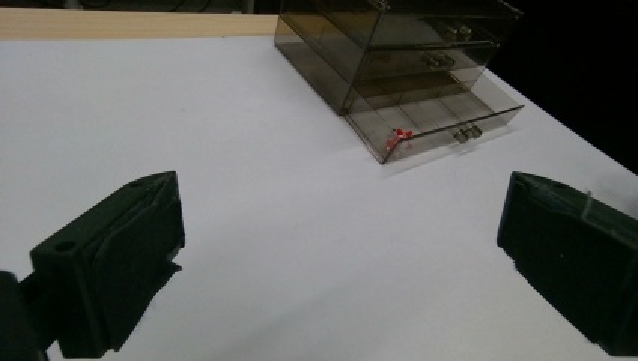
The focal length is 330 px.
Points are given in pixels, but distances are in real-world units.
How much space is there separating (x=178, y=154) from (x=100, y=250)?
188 mm

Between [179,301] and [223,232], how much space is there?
0.047 meters

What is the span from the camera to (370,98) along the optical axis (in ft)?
1.077

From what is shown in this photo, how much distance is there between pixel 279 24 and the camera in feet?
1.163

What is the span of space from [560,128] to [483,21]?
23.3 centimetres

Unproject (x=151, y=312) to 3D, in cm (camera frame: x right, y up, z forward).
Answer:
(-8.5, -6.6, 16.3)

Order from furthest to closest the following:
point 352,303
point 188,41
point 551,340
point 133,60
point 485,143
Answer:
point 485,143
point 188,41
point 133,60
point 551,340
point 352,303

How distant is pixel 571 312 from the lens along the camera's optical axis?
0.232 feet

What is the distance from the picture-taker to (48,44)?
10.73 inches

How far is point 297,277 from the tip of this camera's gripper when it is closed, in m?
0.105

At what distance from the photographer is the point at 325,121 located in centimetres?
30.7

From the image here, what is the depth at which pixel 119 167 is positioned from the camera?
213 mm

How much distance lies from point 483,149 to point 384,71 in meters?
0.147

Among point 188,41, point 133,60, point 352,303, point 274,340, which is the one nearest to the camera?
point 274,340

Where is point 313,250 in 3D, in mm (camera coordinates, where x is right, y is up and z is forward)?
(-4, -45, 213)

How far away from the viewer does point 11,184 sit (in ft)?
0.610

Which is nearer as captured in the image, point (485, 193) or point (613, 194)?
point (485, 193)

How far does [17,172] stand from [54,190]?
0.025m

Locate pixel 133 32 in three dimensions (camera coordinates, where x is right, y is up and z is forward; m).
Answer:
(-0.196, 0.156, 0.341)

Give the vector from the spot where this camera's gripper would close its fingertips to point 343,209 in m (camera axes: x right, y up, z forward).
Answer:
(0.008, -0.019, 0.130)

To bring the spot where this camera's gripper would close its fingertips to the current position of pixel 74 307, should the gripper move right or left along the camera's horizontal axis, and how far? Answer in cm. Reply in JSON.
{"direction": "left", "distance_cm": 5.2}

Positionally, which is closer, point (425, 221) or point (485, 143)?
point (425, 221)

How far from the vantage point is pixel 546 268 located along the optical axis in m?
0.076

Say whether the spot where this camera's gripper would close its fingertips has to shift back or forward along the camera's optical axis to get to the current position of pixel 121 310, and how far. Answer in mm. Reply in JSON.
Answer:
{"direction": "back", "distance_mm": 47}

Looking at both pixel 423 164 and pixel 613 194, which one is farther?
pixel 613 194

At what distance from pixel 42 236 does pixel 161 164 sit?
0.250 feet

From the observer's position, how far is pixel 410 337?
192 millimetres
